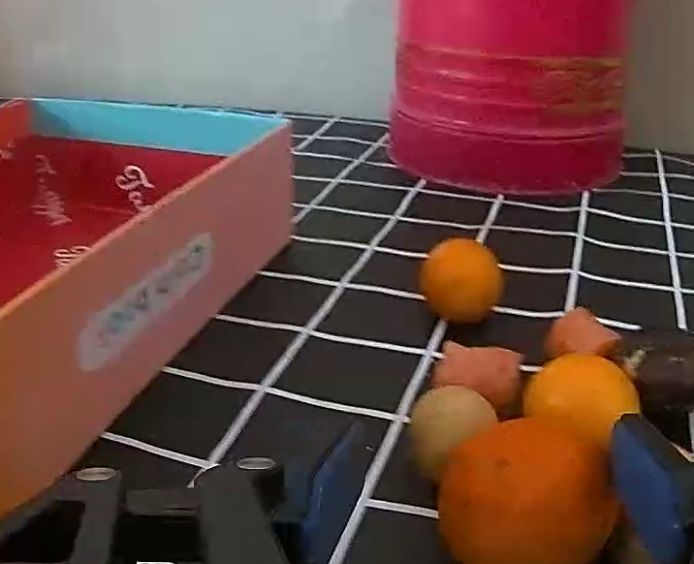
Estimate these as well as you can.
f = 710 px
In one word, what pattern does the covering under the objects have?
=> Grid
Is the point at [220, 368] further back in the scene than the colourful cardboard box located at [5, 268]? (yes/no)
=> No.
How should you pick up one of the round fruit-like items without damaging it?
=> Close the gripper gently around its middle and squeeze only enough to stop it slipping.
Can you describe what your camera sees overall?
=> An open box with a red inside stands on the left, and a large bright pink container is at the back near a pale wall. Several orange, pinkish and tan items are gathered at the lower right, with one round orange item a little apart from them. Parts of my dark gripper, with blue tips, show along the bottom edge.
